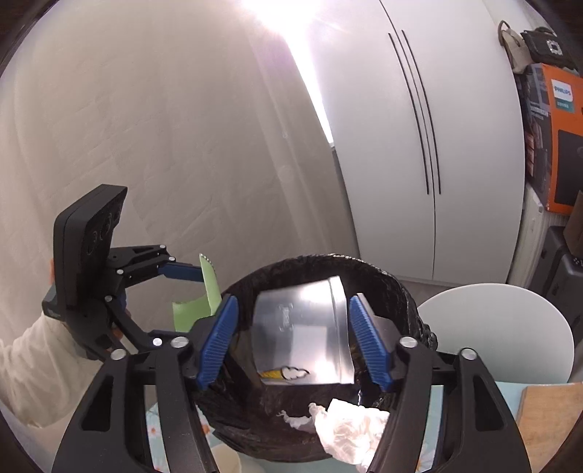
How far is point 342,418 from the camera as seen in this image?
0.106 metres

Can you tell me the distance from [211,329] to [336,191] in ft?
3.810

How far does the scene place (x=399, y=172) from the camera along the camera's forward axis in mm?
971

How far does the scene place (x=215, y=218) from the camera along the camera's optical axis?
66.3 cm

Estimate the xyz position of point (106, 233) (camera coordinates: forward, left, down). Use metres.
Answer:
(0.138, 0.151, -0.007)

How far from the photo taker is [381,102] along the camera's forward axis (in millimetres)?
815

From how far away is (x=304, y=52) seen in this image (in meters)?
0.832

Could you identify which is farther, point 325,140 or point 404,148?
point 325,140

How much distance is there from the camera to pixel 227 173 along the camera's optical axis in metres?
0.677

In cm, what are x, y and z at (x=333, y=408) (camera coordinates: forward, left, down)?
(11.8, -2.9, 11.2)

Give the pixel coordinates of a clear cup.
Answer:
(306, 327)

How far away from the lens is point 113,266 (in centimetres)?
16.7

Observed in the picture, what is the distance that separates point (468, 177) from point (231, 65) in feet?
3.566

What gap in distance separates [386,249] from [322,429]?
1.303 metres

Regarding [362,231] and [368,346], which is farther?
[362,231]

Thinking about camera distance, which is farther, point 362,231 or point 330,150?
point 362,231

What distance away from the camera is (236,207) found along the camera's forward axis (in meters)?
0.715

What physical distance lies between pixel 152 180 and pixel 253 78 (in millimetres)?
548
